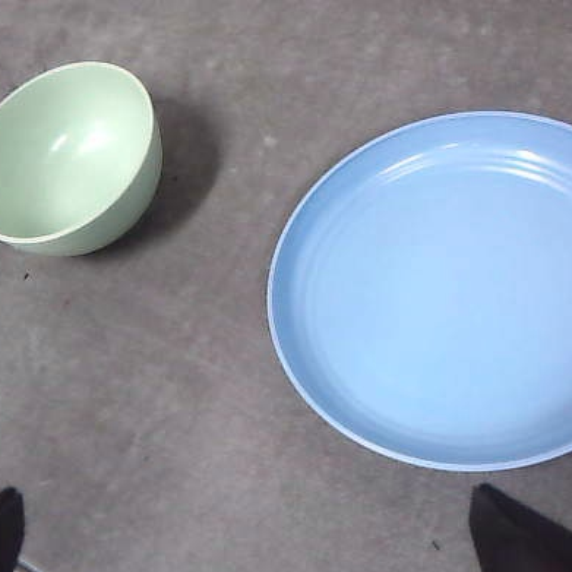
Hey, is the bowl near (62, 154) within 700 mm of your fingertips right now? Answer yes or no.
Yes
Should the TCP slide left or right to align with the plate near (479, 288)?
Right
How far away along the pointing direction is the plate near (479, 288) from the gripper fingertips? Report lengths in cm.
~23.2 cm
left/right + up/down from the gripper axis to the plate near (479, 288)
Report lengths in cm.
Right 12.2 cm, down 2.5 cm
